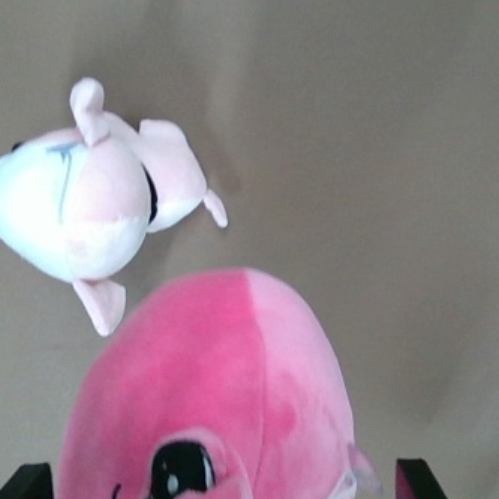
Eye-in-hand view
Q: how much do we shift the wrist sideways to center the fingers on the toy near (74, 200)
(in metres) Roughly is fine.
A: 0.10 m left
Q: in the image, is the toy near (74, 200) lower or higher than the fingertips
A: higher
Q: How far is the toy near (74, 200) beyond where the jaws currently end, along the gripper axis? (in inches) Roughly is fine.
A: 8 in
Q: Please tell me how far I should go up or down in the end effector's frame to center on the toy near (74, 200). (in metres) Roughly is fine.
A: 0.07 m up
